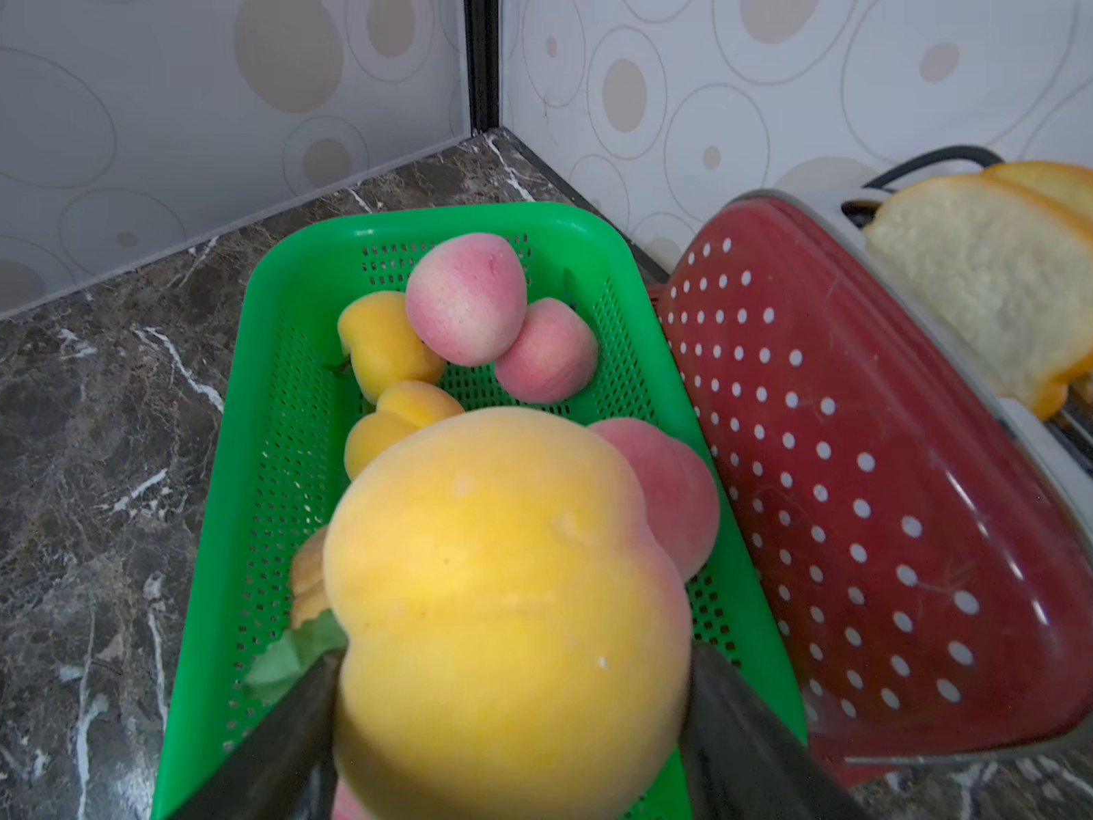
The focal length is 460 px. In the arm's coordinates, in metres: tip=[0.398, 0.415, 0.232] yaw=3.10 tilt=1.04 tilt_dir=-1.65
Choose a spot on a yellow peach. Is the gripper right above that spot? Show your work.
Yellow peach: pixel (503, 604)
Spot straight below the gripper: (519, 668)
Gap right in the picture ≈ -0.004 m
Gap up in the picture ≈ 0.006 m
Picture right, in the arm's axes = (cos(yaw), sin(yaw)) = (cos(3.10), sin(3.10)) = (-0.999, 0.042)
Picture up, in the arm's axes = (-sin(yaw), cos(yaw)) = (-0.042, -0.999)
Move = gap right × picture right + gap up × picture up = -0.004 × (-0.999, 0.042) + 0.006 × (-0.042, -0.999) = (0.004, -0.006) m
Goal = tip + move = (0.398, 0.415) + (0.004, -0.006) = (0.402, 0.409) m
Distance to move = √(0.004² + (-0.006)²) = 0.007 m
Lined up (within 0.02 m)? 0.007 < 0.02, so yes
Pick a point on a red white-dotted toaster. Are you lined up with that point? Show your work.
Red white-dotted toaster: pixel (857, 497)
Spot straight below the gripper: (519, 668)
Gap right in the picture ≈ 0.133 m
Gap up in the picture ≈ 0.061 m
Picture right, in the arm's axes = (cos(yaw), sin(yaw)) = (cos(3.10), sin(3.10)) = (-0.999, 0.042)
Picture up, in the arm's axes = (-sin(yaw), cos(yaw)) = (-0.042, -0.999)
Move = gap right × picture right + gap up × picture up = 0.133 × (-0.999, 0.042) + 0.061 × (-0.042, -0.999) = (-0.135, -0.055) m
Goal = tip + move = (0.398, 0.415) + (-0.135, -0.055) = (0.263, 0.360) m
Distance to move = √((-0.135)² + (-0.055)²) = 0.146 m
Lined up (within 0.02 m)? 0.146 ≥ 0.02, so no
